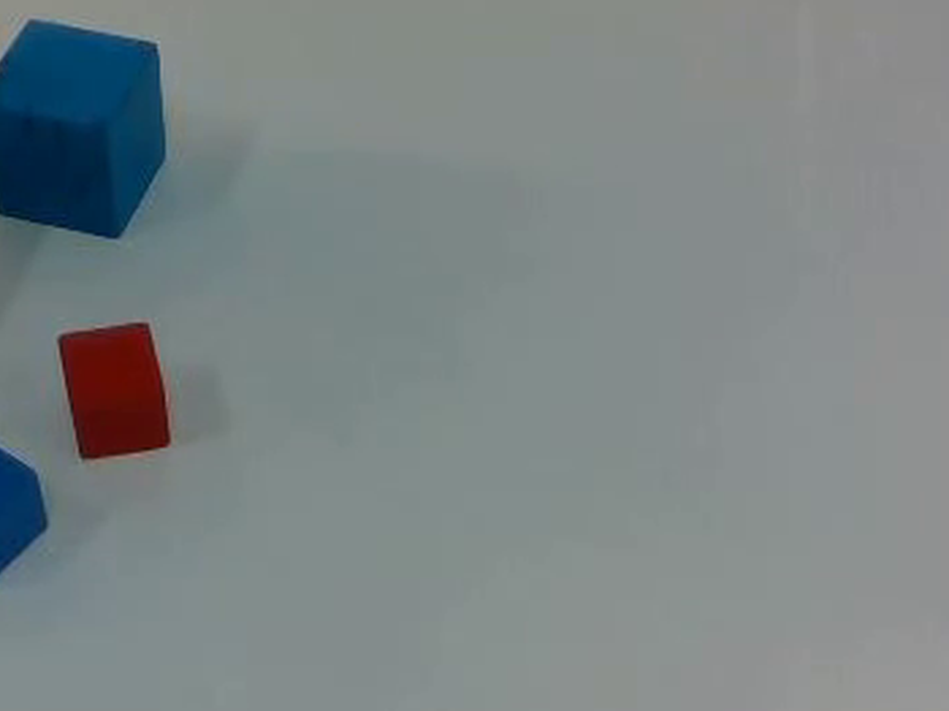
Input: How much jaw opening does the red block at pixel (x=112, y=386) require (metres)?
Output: 0.029m
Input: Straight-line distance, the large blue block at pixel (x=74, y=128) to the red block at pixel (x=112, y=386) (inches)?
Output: 4.2in
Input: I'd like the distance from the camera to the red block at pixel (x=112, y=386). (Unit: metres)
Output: 0.505m
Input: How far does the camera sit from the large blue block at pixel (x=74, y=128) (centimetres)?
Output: 55.9cm
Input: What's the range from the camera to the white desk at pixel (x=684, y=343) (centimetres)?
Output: 54.7cm
